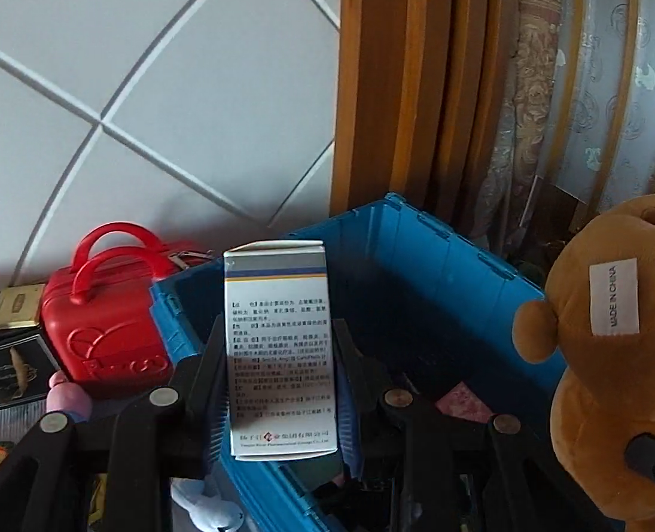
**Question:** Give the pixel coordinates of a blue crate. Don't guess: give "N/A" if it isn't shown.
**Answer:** (404,249)

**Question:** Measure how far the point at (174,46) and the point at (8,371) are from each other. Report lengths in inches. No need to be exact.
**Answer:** approximately 25 inches

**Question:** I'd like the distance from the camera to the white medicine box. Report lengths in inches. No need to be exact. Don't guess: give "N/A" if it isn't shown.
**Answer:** approximately 4 inches

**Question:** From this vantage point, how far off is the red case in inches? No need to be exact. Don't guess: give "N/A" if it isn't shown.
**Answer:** approximately 18 inches

